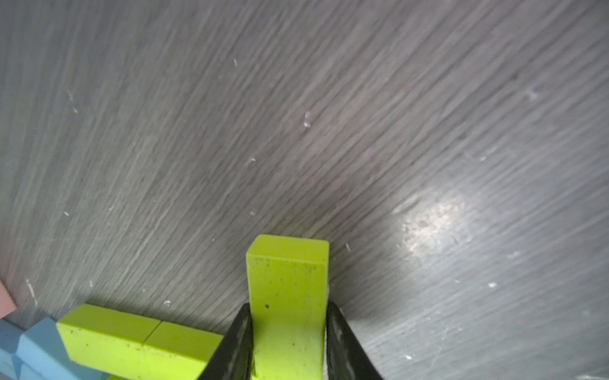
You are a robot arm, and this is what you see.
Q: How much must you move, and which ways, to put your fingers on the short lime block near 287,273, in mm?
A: left 3, up 31 and back 9
